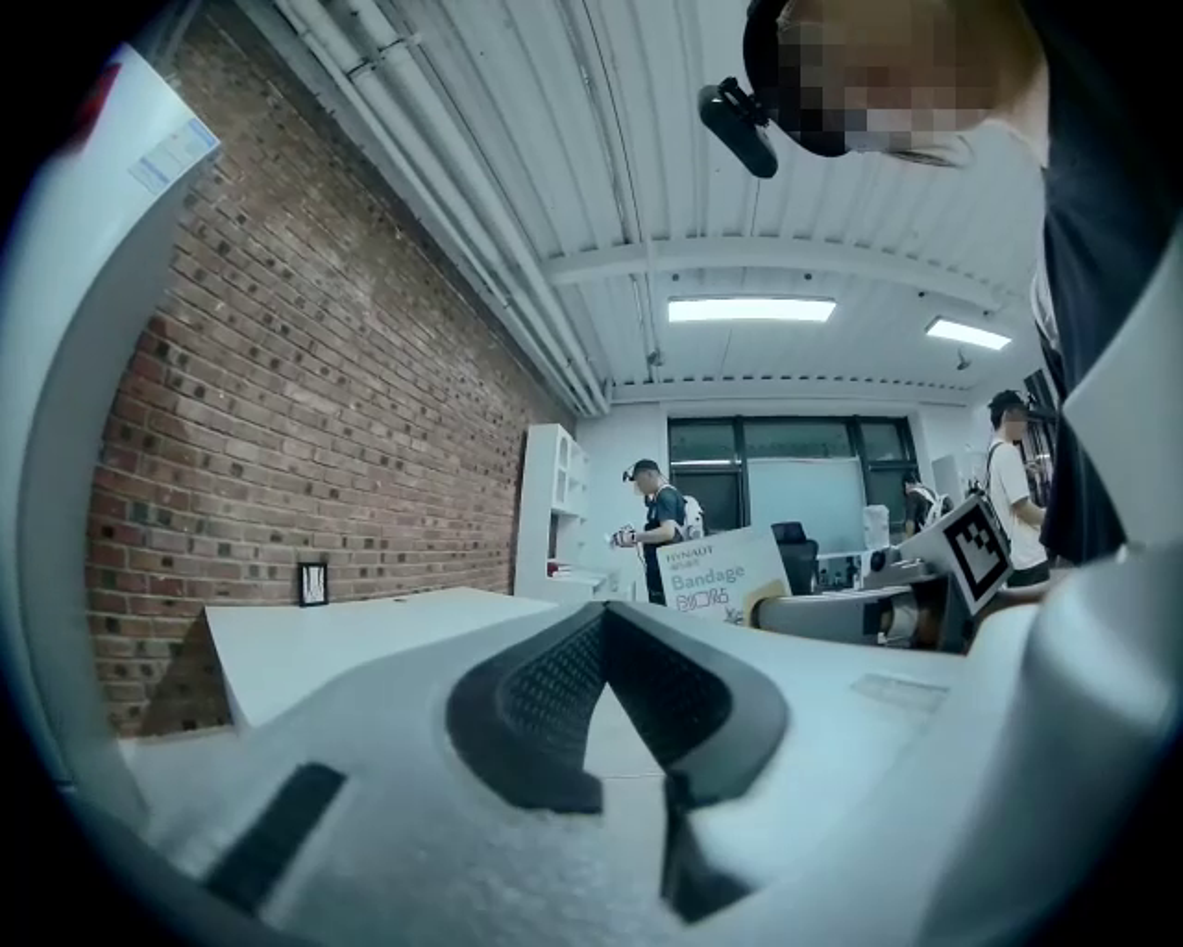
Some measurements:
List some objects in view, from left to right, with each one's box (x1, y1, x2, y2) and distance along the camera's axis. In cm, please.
white shelf cabinet: [514, 425, 632, 603]; 211.9 cm
fluorescent ceiling light: [669, 298, 835, 324]; 155.7 cm
black office chair: [773, 522, 819, 596]; 193.7 cm

